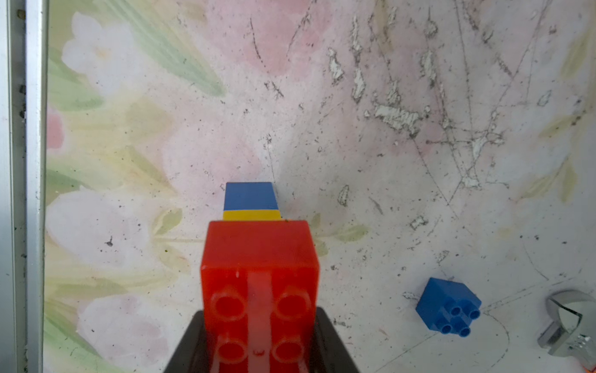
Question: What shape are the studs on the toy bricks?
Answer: Round, like short cylinders

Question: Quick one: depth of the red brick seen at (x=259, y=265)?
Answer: 0.078 m.

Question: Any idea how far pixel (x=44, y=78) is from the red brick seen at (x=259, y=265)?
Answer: 0.177 m.

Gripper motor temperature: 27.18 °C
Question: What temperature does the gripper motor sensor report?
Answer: The gripper motor temperature is 27.18 °C.

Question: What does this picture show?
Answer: A dark gripper holds a red toy brick above a scratched, floral-patterned surface, with blue and yellow bricks below it, another blue brick to the right and a metallic object at the right edge.

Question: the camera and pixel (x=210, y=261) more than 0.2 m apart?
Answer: Nope.

